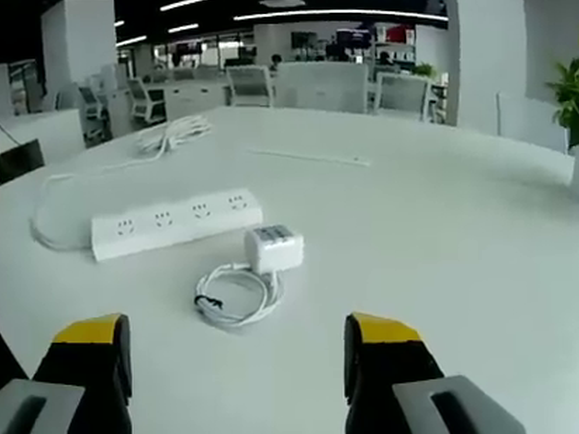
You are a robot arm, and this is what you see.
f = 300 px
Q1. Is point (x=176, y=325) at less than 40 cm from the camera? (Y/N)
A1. Y

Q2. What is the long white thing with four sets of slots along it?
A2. It is a power strip with a row of sockets.

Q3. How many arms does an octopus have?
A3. Eight arms

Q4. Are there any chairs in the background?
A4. Yes, there are several chairs in the background.

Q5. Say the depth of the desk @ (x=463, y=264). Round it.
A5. The depth is 29 cm.

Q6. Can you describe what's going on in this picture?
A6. A two-fingered gripper with yellow patches reaches over a large white table holding a power strip, a white adapter with a coiled cable, and more cord farther back. Behind the table is an office with chairs, desks, bright ceiling lights and some green plants.

